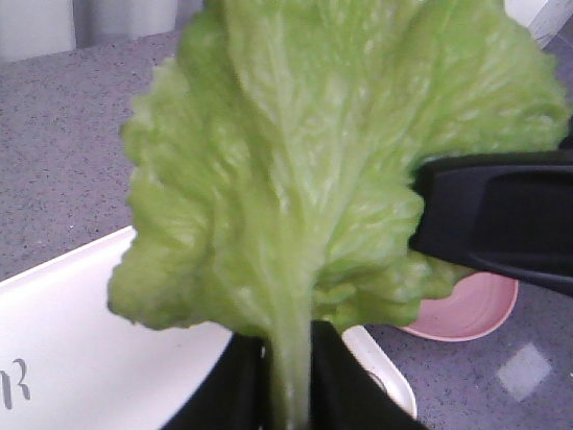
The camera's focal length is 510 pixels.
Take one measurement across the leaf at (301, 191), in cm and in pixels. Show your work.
Actual span ≈ 9.1 cm
Edge pixels: (153, 86), (448, 294)
Span in the image = √((448 − 153)² + (294 − 86)²) = 361 px
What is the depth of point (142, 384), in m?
0.371
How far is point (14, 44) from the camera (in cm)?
51.7
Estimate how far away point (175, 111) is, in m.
0.114
